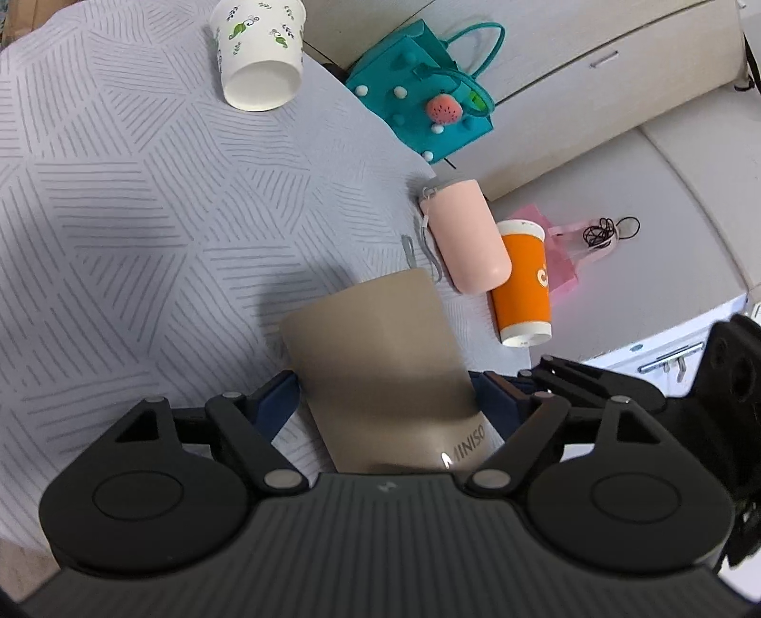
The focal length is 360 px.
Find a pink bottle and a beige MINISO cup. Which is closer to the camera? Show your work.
Pink bottle: pixel (464, 243), depth ≈ 31.6 cm
Beige MINISO cup: pixel (381, 362), depth ≈ 12.8 cm
Depths: 12.8 < 31.6
Answer: beige MINISO cup
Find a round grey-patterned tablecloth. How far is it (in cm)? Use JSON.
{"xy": [143, 200], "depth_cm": 13.3}
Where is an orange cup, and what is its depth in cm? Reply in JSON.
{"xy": [523, 285], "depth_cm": 37.5}
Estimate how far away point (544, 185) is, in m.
1.105
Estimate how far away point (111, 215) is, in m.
0.118
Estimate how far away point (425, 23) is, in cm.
64.5
